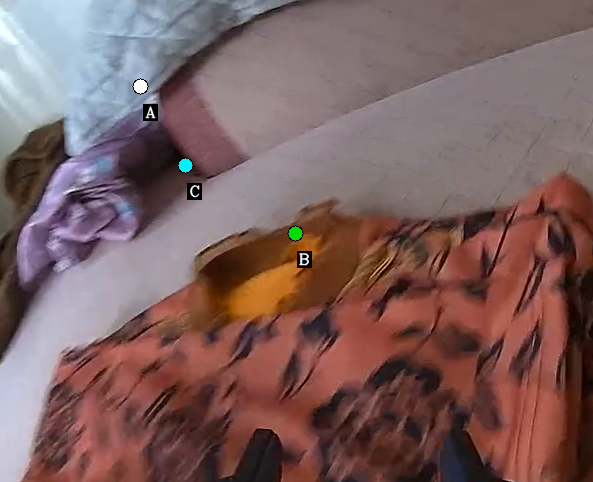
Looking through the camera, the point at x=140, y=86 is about 0.505 m away.
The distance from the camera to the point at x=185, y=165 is 0.662 m.
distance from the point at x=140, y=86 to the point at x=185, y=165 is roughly 0.176 m
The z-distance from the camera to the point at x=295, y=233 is 0.324 m.
